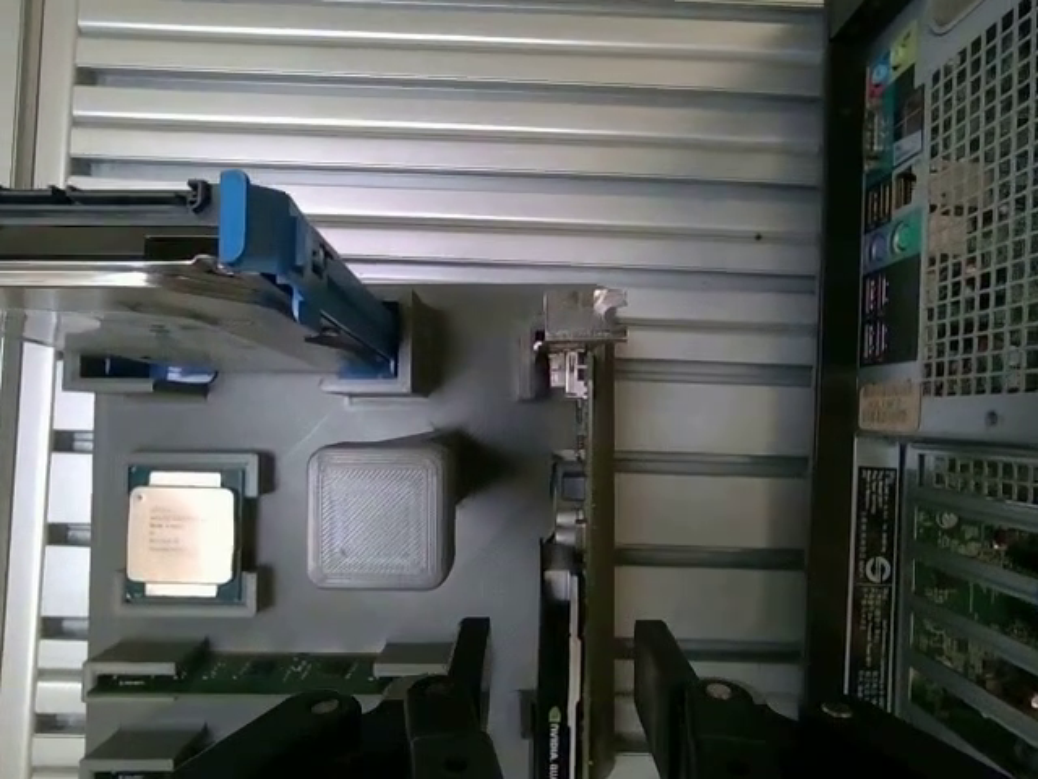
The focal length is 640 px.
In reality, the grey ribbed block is 2.9 cm wide.
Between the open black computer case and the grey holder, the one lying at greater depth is the grey holder.
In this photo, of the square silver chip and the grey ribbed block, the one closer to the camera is the grey ribbed block.
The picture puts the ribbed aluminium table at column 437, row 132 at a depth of 27.5 cm.
